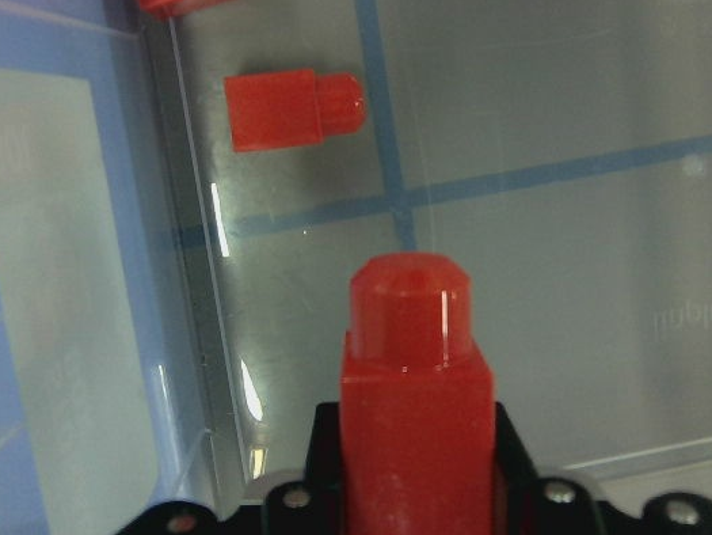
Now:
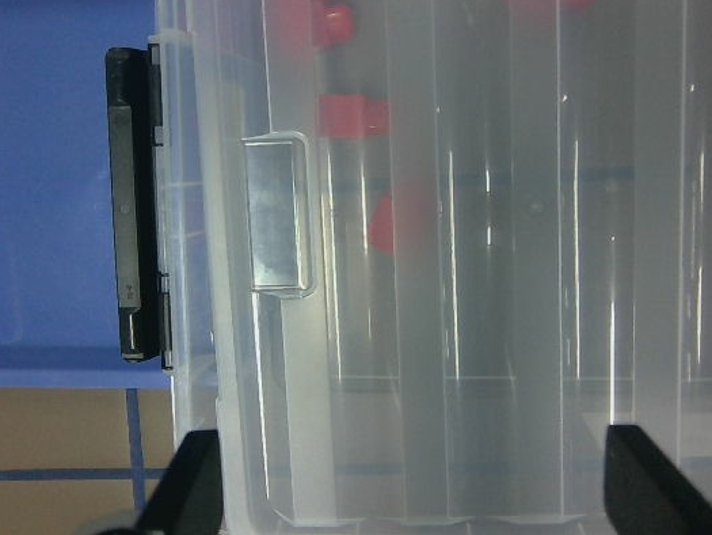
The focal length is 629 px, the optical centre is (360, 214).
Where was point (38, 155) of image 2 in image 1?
out of view
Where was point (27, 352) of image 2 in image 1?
out of view
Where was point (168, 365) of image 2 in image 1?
out of view
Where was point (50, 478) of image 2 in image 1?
out of view
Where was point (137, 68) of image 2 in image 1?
out of view
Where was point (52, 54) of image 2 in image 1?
out of view
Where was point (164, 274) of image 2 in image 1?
out of view
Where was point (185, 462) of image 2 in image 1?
on the gripper
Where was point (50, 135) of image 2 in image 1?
out of view
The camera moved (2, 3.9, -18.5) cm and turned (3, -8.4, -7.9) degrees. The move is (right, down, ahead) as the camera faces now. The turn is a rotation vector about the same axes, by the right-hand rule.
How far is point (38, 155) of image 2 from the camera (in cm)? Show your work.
Same point in image 1: out of view, so can't triangulate
Depth by eye ≈ 49.8 cm
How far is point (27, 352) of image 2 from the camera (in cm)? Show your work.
Same point in image 1: out of view, so can't triangulate
Depth by eye ≈ 51.1 cm
